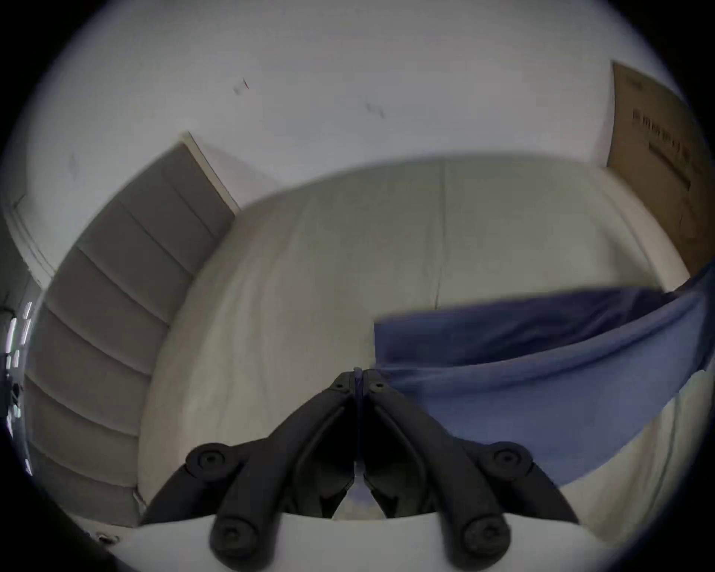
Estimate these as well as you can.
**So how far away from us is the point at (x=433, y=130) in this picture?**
The point at (x=433, y=130) sits about 18.4 inches away.

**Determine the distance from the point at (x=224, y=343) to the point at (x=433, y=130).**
My estimate is 27.8 inches.

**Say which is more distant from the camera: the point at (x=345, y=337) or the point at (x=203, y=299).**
I think the point at (x=203, y=299).

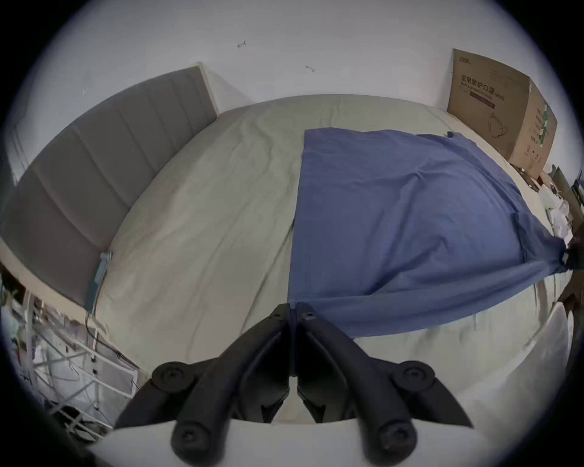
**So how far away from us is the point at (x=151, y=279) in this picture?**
The point at (x=151, y=279) sits about 8.2 inches away.

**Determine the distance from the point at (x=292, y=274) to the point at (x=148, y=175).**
My estimate is 23.3 inches.

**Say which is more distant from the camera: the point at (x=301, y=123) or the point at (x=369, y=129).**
I think the point at (x=301, y=123).

